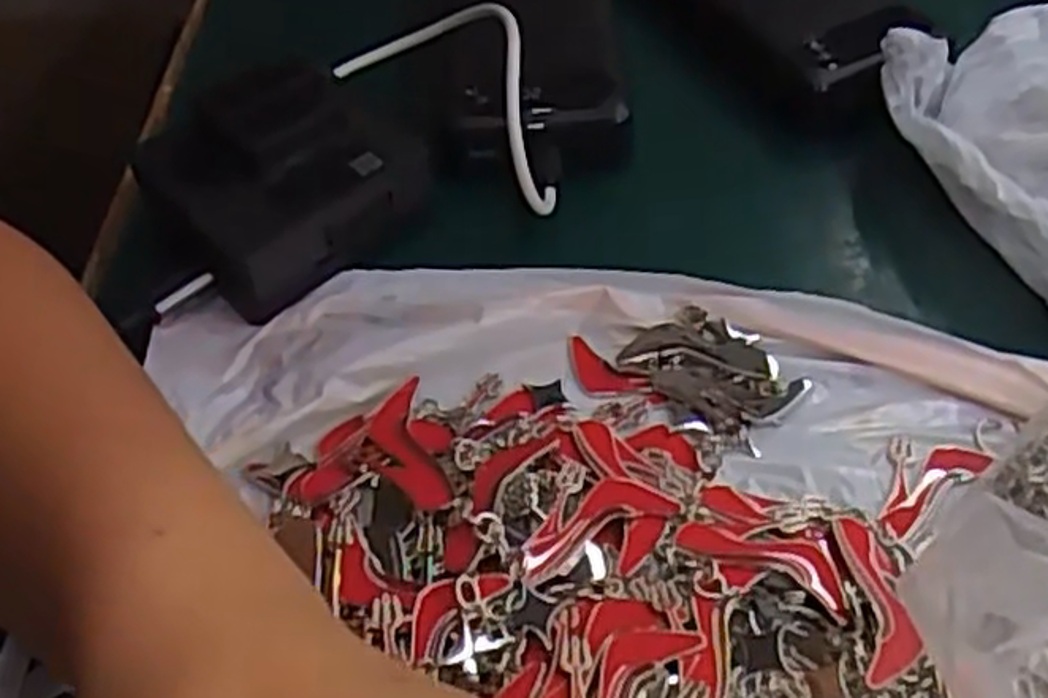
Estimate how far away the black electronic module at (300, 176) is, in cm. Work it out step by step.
Endpoints: (218, 289), (418, 138)
Actual span ≈ 8.5 cm
Span in the image = √((418 - 218)² + (289 - 138)²) = 251 px
Focal length ≈ 1080 px
Distance = focal length × actual span / span in the image = 1080 × 8.5 / 251 = 36.6 cm
